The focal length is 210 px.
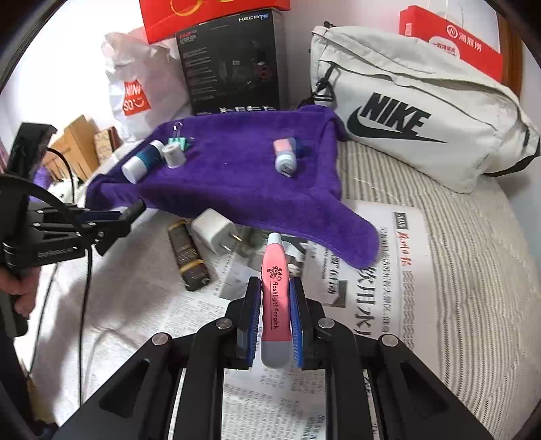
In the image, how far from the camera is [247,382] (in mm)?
105

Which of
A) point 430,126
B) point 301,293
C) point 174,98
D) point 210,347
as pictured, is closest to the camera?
point 210,347

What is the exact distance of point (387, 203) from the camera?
203mm

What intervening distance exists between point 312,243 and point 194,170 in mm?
193

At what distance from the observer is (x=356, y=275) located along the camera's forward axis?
0.15 meters

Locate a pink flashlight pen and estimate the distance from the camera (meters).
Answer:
[276,291], 0.108 meters

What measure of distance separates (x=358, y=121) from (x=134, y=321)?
352mm

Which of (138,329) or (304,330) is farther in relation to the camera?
(138,329)

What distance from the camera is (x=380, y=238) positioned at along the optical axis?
16.8 cm

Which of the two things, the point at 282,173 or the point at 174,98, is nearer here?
the point at 282,173

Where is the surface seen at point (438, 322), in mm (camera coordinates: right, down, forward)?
(129, 73, 115)

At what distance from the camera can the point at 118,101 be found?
322 millimetres

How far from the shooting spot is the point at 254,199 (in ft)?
0.55

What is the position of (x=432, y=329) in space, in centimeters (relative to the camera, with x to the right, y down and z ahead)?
(12.2, 7.6, 11.3)

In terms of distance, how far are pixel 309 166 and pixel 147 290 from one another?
0.728ft

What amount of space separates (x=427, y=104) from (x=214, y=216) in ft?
0.91

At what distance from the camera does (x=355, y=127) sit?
260 mm

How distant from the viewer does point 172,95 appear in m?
0.35
